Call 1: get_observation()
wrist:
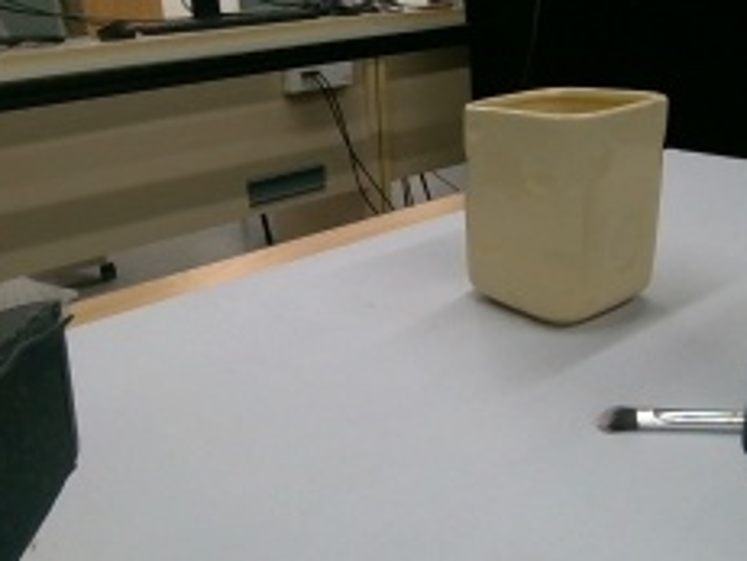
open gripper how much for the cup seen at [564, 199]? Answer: 9.7 centimeters
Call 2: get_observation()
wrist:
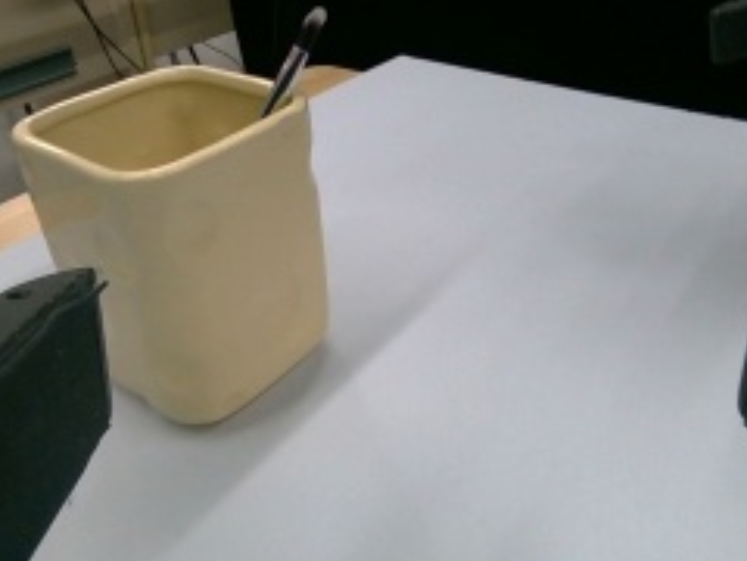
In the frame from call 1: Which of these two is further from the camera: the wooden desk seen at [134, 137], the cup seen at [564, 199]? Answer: The wooden desk
